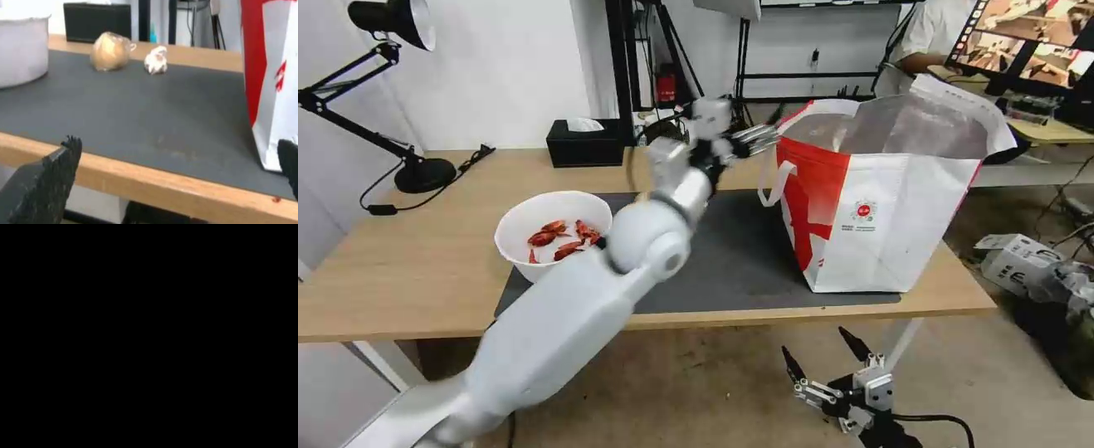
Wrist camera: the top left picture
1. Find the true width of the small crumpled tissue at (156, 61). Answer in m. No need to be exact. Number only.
0.05
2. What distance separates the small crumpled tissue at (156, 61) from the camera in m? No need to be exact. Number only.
0.55
